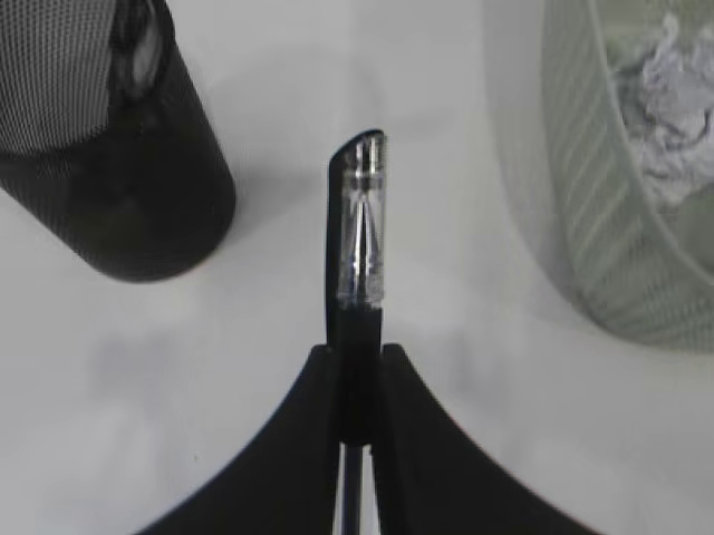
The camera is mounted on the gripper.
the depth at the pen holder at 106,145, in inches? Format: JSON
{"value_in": 6.6}
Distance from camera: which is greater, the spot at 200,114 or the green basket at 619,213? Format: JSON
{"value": "spot at 200,114"}
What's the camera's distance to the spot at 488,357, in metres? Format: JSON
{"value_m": 0.239}
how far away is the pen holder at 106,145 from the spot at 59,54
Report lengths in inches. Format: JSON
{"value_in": 3.0}
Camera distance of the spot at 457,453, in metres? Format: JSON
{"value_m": 0.076}
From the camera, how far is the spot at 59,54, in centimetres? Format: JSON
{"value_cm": 21.5}
